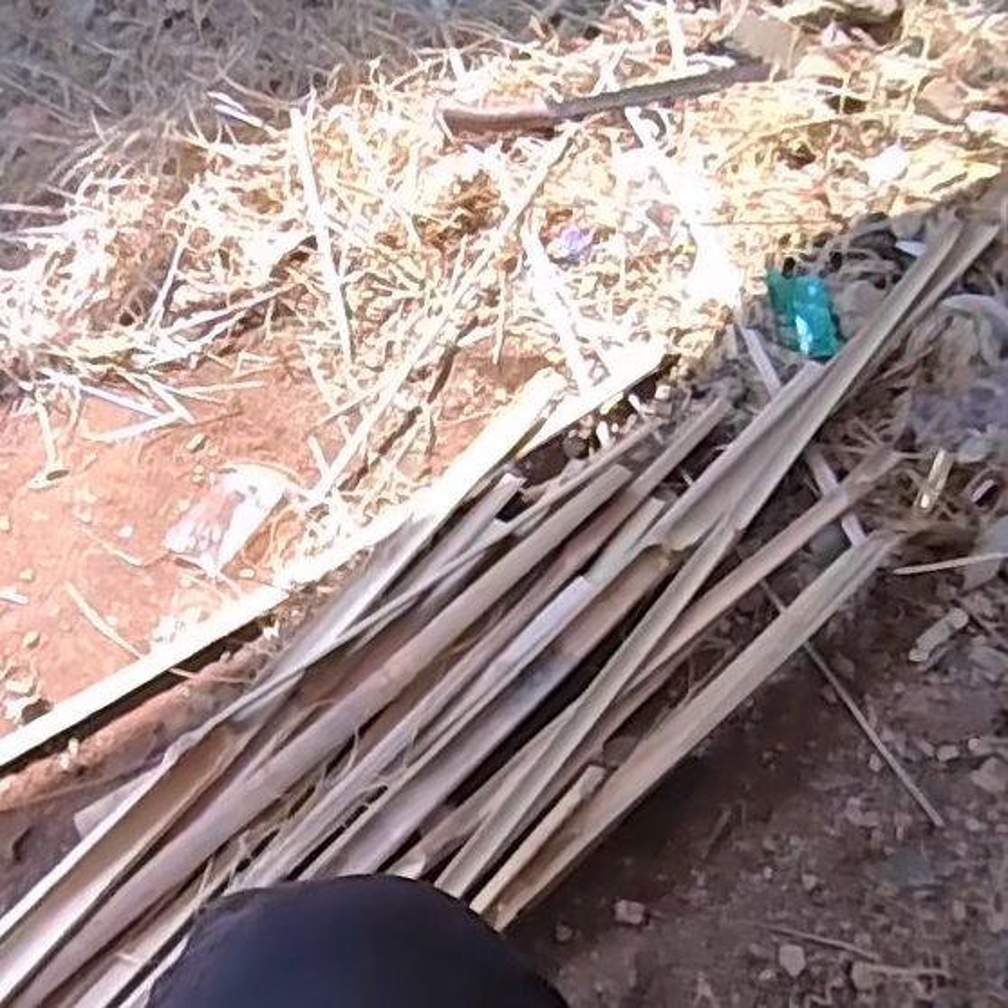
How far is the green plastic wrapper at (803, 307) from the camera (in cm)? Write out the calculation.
Edge pixels: (797, 264), (822, 361)
Physical size parallel to the image plane ~ 10.1 cm
Size in the image = sqrt((822 - 797)**2 + (361 - 264)**2) = 100 px
Focal length ~ 1020 px
Distance from the camera = focal length * physical size / size in the image = 1020 * 10.1 / 100 = 103.0 cm
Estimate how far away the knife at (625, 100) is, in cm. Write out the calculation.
Edge pixels: (442, 122), (771, 69)
Physical size parallel to the image plane ~ 39.0 cm
Size in the image = sqrt((771 - 442)**2 + (122 - 69)**2) = 333 px
Distance from the camera = focal length * physical size / size in the image = 1020 * 39.0 / 333 = 119.5 cm
